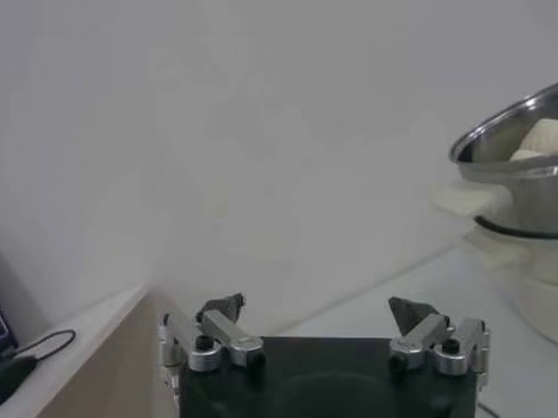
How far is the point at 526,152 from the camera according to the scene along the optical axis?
399mm

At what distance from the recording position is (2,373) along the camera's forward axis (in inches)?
18.28

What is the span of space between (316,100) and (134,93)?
0.995 ft

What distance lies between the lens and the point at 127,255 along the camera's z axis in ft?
2.294

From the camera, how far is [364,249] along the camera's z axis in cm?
66.5

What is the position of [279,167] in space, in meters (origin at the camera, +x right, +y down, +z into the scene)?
(0.001, -0.071, 0.646)

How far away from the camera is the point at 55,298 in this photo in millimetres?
730

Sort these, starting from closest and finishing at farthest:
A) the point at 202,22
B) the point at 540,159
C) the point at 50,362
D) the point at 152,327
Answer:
the point at 540,159, the point at 50,362, the point at 202,22, the point at 152,327

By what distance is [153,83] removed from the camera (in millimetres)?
632

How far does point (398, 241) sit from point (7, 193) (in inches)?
27.66

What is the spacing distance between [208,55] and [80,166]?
29.6 cm

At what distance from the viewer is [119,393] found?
2.469 ft

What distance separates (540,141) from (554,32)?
0.276m

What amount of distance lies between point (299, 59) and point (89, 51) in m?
0.345

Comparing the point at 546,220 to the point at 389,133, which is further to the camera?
the point at 389,133

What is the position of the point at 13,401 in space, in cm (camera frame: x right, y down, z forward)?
(-29.6, 21.5, 43.3)

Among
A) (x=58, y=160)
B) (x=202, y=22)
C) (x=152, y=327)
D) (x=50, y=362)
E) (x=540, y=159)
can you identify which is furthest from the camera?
(x=152, y=327)

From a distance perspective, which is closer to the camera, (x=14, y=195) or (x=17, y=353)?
(x=17, y=353)

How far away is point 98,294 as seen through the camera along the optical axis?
721 mm

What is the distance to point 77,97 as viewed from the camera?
64.6 cm

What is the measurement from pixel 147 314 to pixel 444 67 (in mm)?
683

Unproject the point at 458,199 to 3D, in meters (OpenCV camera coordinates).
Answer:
(0.175, -0.009, 0.352)

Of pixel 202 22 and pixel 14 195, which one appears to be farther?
pixel 14 195
